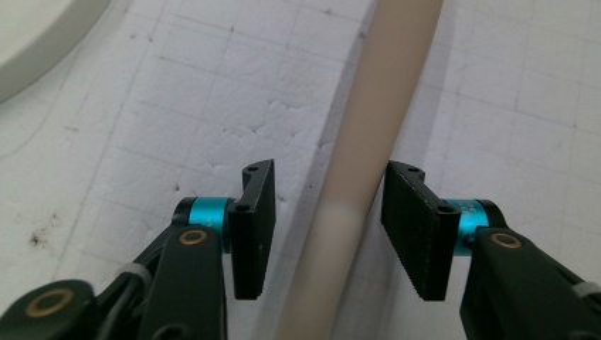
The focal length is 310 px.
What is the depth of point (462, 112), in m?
0.121
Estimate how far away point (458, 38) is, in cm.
12.6
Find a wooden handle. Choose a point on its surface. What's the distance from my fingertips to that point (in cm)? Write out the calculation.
Where the fingertips would meet: pixel (326, 190), depth ~ 11.4 cm
Wooden handle: pixel (406, 17), depth ~ 9.1 cm
Forward = object depth - fingertip depth = 9.1 - 11.4 = -2.3 cm
Right of the fingertips ~ 2.2 cm
Down from the fingertips ~ -5.3 cm
Straight-line distance = sqrt(forward**2 + right**2 + down**2) = sqrt((-2.3)**2 + 2.2**2 + (-5.3)**2) = 6.2 cm
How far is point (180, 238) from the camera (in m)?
0.066
